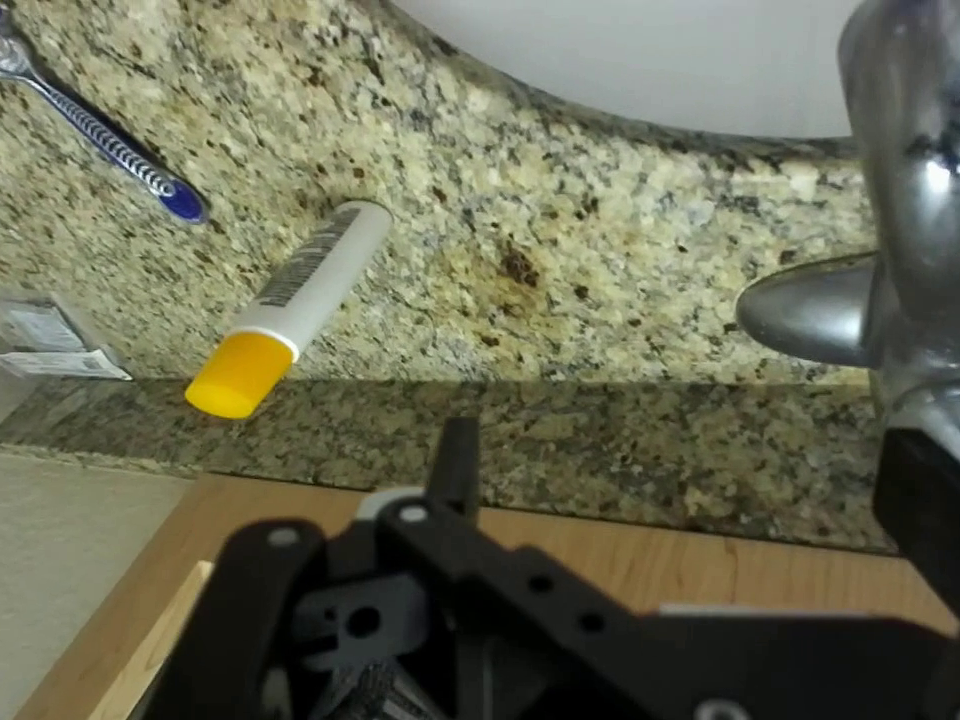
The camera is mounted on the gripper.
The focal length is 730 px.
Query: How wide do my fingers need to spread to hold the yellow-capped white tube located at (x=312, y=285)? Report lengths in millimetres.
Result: about 31 mm
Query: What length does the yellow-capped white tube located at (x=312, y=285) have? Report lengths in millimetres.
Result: about 117 mm
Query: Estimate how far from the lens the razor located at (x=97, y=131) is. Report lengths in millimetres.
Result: about 359 mm
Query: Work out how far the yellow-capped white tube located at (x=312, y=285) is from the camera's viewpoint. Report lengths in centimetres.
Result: about 29.9 cm
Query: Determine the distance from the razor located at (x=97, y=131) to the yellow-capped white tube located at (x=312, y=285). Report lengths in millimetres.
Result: about 161 mm
